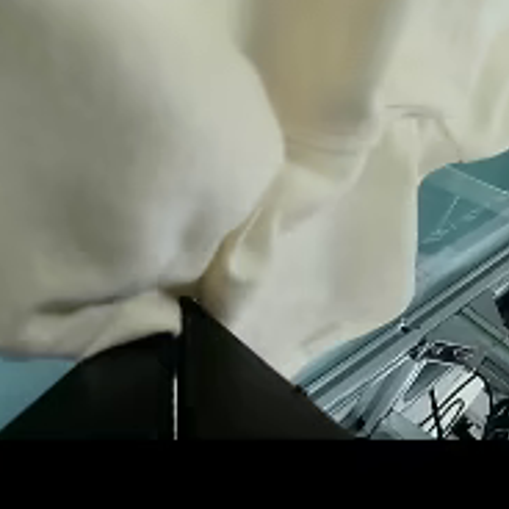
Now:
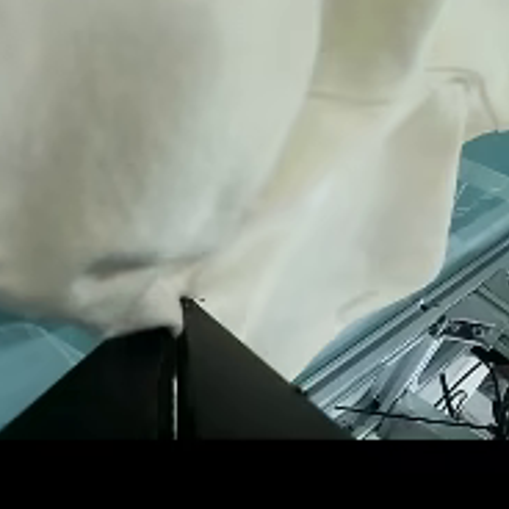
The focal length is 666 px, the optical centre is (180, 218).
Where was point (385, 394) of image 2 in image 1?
[369, 414]
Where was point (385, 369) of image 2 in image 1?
[369, 388]
